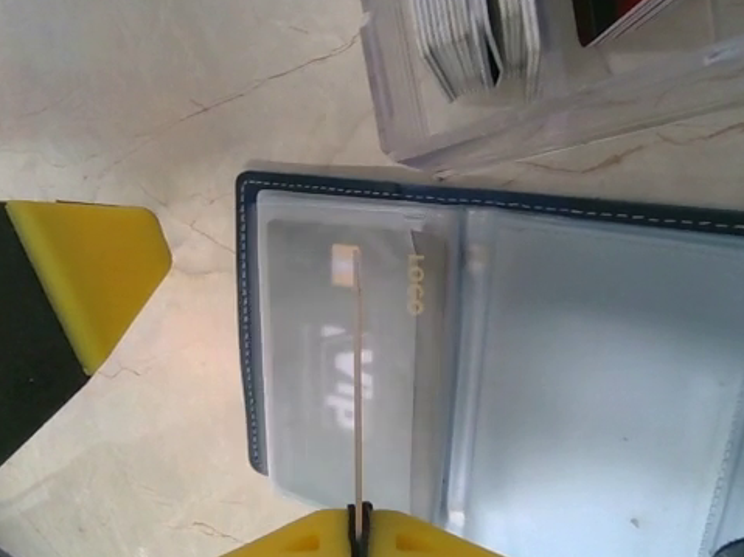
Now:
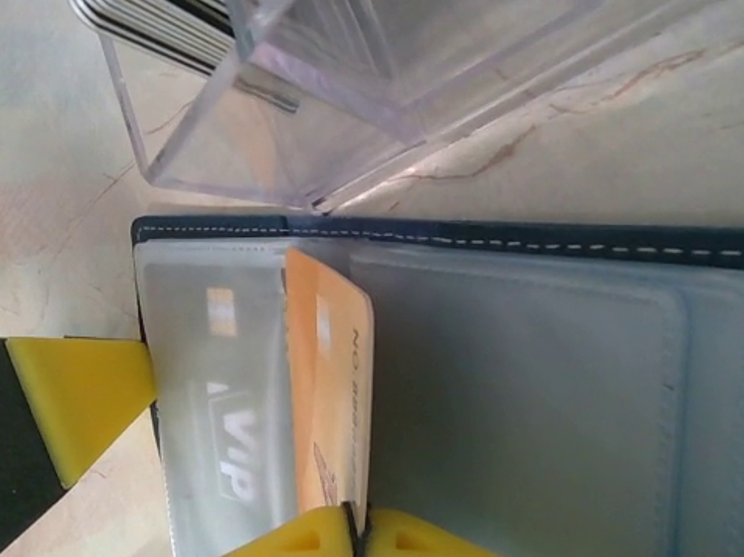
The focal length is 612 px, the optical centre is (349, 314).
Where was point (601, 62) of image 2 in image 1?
[703, 112]
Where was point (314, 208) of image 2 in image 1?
[435, 176]
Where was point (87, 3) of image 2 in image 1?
[432, 45]
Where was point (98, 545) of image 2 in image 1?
[118, 433]
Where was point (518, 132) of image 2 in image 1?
[627, 147]
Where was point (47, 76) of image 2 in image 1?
out of view
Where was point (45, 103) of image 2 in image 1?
[124, 17]
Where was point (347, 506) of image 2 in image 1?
on the gripper
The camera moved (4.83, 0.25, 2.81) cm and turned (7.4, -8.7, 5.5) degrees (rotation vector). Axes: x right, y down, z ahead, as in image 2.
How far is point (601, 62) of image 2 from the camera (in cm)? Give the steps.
Same point in image 1: (703, 112)
Lens distortion: small
With the camera's turn undone = (703, 112) rotated by (-7.4, 8.7, -5.5) degrees = (803, 141)
Parallax in x = 803 - 601 = 202 px
Pixels from centre = 803 - 349 = 454 px
Depth = (focal length × move right - pixels from centre × move ahead) / parallax = (612 × 4.83 - 454 × 2.81) / 202 = (2955.96 - 1275.74) / 202 = 1680.22 / 202 = 8.3 cm
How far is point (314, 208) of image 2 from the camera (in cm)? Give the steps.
Same point in image 1: (435, 176)
Lens distortion: small
With the camera's turn undone = (435, 176) rotated by (-7.4, 8.7, -5.5) degrees = (519, 242)
Parallax in x = 519 - 314 = 205 px
Pixels from centre = 519 - 349 = 170 px
Depth = (focal length × move right - pixels from centre × move ahead) / parallax = (612 × 4.83 - 170 × 2.81) / 205 = (2955.96 - 477.7) / 205 = 2478.26 / 205 = 12.1 cm
